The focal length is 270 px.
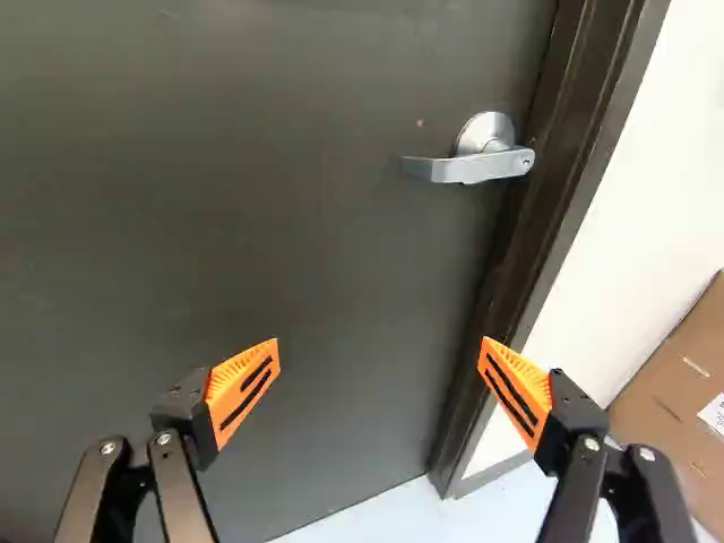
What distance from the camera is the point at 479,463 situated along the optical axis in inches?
28.91

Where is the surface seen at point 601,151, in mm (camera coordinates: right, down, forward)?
(251, -143, 288)

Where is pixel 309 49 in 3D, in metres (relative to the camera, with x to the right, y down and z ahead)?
(-0.054, -0.205, 0.235)

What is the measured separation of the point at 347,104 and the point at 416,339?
370 millimetres

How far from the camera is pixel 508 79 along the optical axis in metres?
0.303

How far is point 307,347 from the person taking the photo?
1.338ft

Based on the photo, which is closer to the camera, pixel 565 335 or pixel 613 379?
pixel 565 335

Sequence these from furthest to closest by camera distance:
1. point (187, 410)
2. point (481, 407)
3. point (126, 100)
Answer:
point (481, 407) → point (126, 100) → point (187, 410)

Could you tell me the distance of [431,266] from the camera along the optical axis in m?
0.408

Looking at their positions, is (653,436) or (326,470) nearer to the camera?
(326,470)

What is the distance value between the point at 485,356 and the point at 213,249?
11.28 inches

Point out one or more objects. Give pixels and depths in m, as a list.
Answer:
- closed door [260,227]: 0.298 m
- lever handle [487,164]: 0.272 m

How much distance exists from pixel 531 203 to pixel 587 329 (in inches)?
13.79

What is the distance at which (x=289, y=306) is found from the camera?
1.182ft

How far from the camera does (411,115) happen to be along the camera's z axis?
11.41 inches

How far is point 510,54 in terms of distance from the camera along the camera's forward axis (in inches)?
11.41

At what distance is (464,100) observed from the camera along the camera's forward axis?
299 millimetres

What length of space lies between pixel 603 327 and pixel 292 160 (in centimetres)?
67.2
